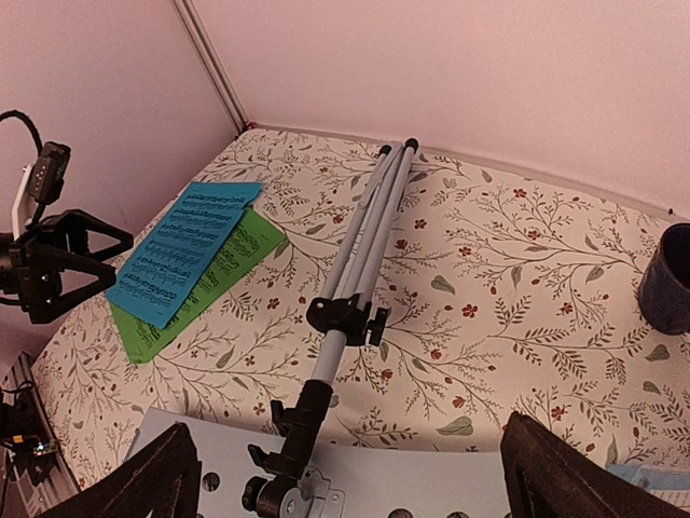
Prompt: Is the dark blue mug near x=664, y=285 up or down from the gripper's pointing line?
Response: The gripper should go down.

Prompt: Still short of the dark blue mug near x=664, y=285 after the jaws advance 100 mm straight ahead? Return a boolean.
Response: true

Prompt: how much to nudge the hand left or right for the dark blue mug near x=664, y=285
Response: 29.4 cm to the right, roughly.

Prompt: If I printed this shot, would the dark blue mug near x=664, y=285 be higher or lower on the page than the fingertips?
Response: The dark blue mug near x=664, y=285 is higher in the shot.

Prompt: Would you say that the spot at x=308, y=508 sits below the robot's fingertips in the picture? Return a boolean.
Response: True.

